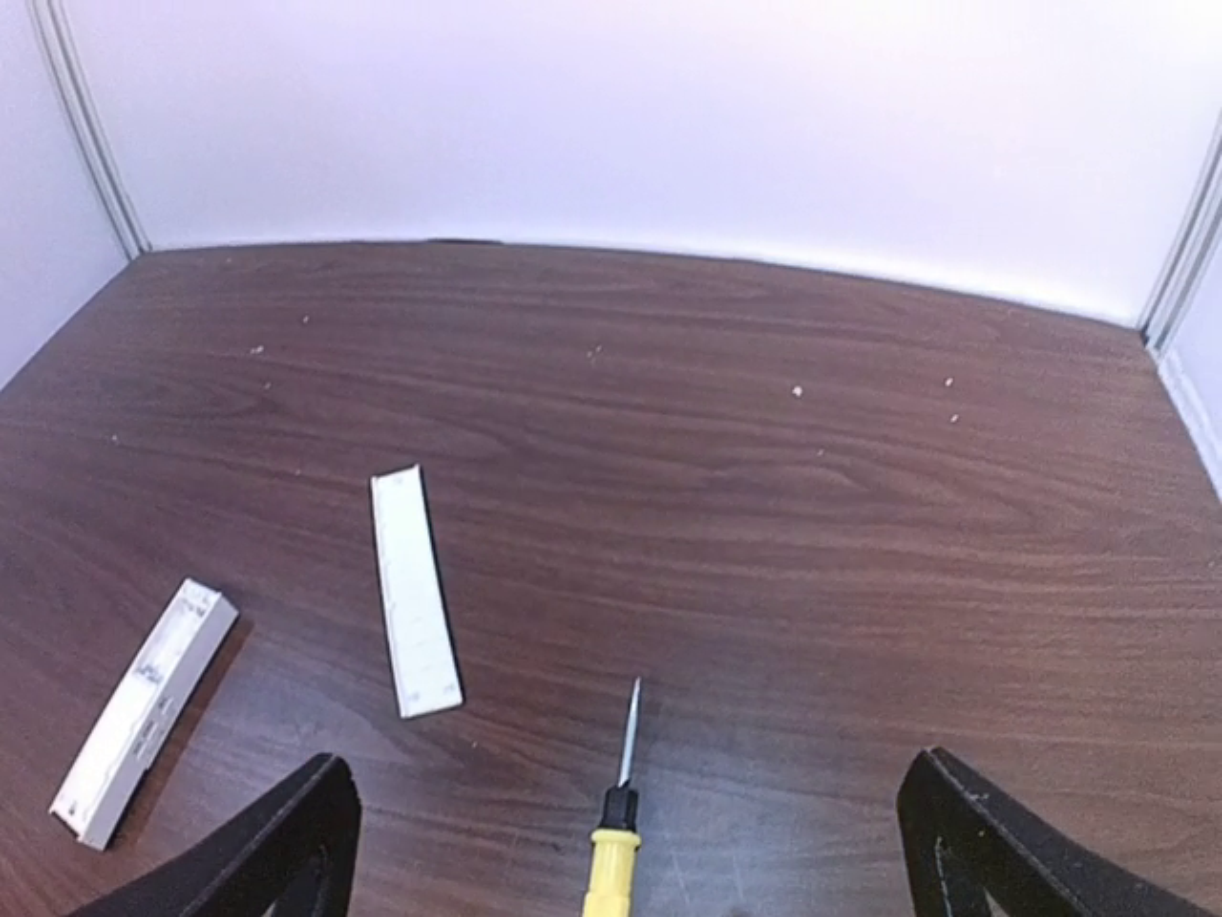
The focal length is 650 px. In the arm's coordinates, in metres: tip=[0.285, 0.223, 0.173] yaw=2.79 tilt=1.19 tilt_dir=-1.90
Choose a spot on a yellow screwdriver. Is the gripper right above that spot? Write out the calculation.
Yellow screwdriver: at (631, 860)
Going straight down, the gripper lands at: (658, 895)
Gap right in the picture: about -0.010 m
Gap up in the picture: about 0.013 m
Picture right, in the arm's axes = (cos(yaw), sin(yaw)) = (cos(2.79), sin(2.79)) = (-0.939, 0.344)
Picture up, in the arm's axes = (-sin(yaw), cos(yaw)) = (-0.344, -0.939)
Move = gap right * picture right + gap up * picture up = -0.010 * (-0.939, 0.344) + 0.013 * (-0.344, -0.939) = (0.005, -0.016) m
Goal = tip + move = (0.285, 0.223) + (0.005, -0.016) = (0.290, 0.207) m
Distance to move = sqrt(0.005^2 + (-0.016)^2) = 0.017 m
Lined up (within 0.02 m)? 0.017 < 0.02, so yes
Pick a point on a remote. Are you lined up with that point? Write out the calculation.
Remote: at (146, 707)
Going straight down, the gripper lands at: (658, 895)
Gap right in the picture: about -0.241 m
Gap up in the picture: about 0.055 m
Picture right, in the arm's axes = (cos(yaw), sin(yaw)) = (cos(2.79), sin(2.79)) = (-0.939, 0.344)
Picture up, in the arm's axes = (-sin(yaw), cos(yaw)) = (-0.344, -0.939)
Move = gap right * picture right + gap up * picture up = -0.241 * (-0.939, 0.344) + 0.055 * (-0.344, -0.939) = (0.207, -0.135) m
Goal = tip + move = (0.285, 0.223) + (0.207, -0.135) = (0.492, 0.088) m
Distance to move = sqrt(0.207^2 + (-0.135)^2) = 0.247 m
Lined up (within 0.02 m)? 0.247 >= 0.02, so no
